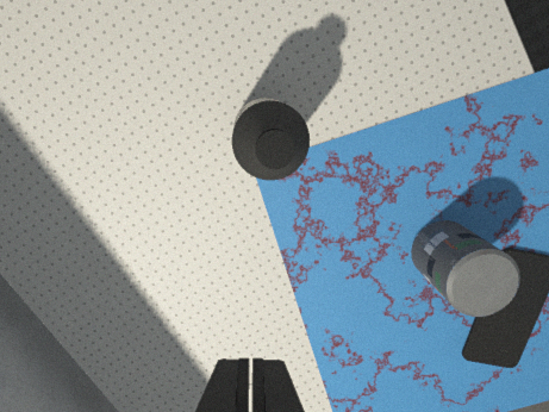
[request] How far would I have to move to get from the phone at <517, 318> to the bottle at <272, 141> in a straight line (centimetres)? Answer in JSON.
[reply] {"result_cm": 44}
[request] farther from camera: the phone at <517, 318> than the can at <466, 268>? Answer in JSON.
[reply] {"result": true}
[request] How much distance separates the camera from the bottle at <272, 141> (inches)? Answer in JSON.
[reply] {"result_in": 14}
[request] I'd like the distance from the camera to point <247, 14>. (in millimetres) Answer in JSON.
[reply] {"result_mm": 503}
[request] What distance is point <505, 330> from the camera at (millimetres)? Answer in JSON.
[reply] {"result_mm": 607}
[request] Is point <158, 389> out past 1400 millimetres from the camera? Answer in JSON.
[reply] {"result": false}
